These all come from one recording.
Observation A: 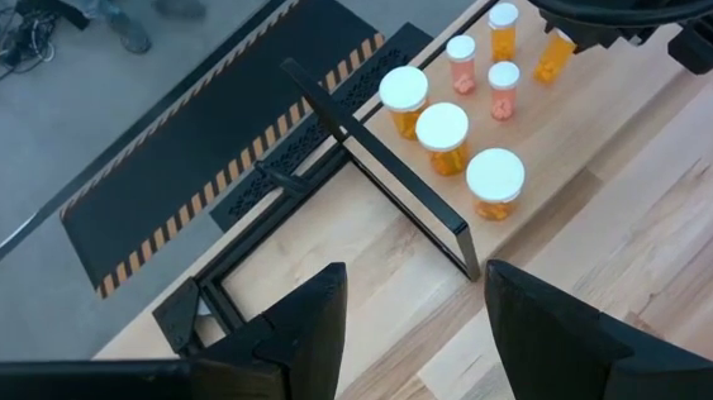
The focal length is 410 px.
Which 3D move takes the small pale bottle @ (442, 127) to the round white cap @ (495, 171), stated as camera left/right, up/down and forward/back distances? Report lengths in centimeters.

3.9 cm to the right / 4.0 cm down / 2.5 cm back

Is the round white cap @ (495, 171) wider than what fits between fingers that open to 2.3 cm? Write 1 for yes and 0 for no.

1

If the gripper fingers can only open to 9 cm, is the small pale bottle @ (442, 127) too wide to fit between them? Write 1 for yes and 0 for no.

0

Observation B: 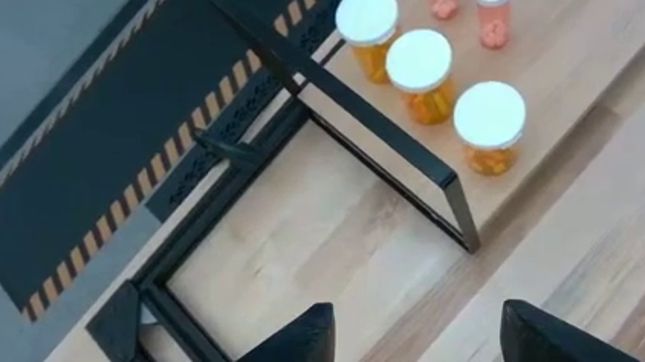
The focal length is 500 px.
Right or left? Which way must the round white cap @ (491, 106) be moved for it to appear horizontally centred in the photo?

left

